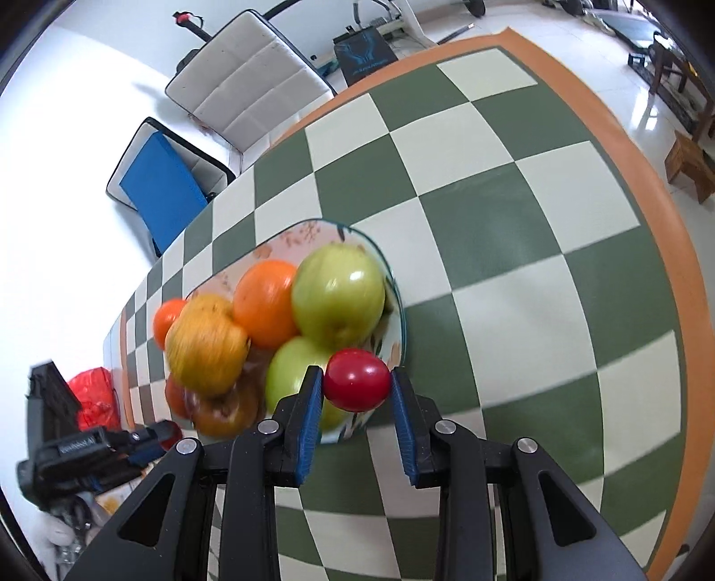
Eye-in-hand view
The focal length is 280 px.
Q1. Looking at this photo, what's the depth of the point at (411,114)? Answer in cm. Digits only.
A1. 19.9

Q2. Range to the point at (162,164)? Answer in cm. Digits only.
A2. 66.9

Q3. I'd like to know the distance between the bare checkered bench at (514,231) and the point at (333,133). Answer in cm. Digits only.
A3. 19.4

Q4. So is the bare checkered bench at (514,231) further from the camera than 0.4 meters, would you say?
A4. no

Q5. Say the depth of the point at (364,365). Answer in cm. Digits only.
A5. 11.2

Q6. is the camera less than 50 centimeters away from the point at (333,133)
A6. yes

